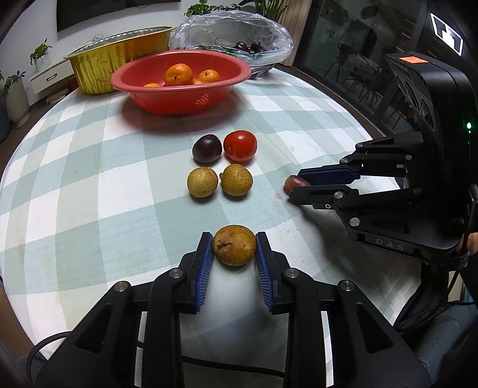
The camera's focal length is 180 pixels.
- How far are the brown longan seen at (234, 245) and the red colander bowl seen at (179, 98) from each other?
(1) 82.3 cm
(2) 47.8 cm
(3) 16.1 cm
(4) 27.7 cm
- 3
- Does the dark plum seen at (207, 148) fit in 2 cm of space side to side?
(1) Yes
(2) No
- 2
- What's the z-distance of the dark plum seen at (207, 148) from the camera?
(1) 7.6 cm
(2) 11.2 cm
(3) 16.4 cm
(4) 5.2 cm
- 3
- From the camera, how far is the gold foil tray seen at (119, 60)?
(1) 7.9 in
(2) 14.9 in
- 1
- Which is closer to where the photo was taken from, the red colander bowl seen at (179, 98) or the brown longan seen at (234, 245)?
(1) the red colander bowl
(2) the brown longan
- 2
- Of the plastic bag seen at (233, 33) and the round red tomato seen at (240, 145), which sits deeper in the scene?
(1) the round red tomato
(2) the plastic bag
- 2
